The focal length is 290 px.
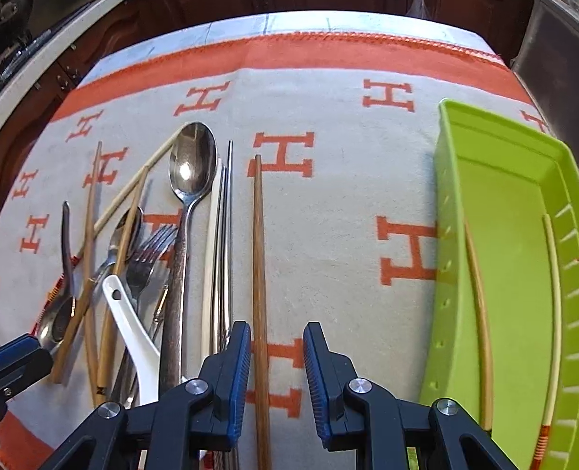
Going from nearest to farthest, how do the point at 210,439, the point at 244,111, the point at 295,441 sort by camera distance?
1. the point at 210,439
2. the point at 295,441
3. the point at 244,111

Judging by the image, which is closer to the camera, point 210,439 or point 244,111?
point 210,439

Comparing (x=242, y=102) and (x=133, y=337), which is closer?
(x=133, y=337)

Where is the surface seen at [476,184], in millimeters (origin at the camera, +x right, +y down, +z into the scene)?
(137, -40, 179)

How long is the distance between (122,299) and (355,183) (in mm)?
168

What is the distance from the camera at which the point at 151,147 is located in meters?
0.23

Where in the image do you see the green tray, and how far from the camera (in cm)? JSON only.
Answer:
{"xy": [512, 201], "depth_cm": 17.0}

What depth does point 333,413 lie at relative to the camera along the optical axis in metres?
0.07

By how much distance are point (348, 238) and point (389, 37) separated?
28.7 cm

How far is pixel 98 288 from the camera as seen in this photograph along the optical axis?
7.06 inches

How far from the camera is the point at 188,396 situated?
69mm

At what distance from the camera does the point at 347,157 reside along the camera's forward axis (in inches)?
7.90

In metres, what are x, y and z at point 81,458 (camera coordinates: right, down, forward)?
(-0.052, 0.055, 0.041)

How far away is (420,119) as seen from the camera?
0.21 m

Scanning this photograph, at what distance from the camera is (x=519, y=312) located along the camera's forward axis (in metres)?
0.14

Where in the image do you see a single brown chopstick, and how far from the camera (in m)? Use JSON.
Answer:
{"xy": [260, 295], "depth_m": 0.162}

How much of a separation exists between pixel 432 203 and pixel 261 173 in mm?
120

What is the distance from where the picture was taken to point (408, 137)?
20.5 centimetres

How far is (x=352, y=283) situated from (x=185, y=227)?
0.372 ft
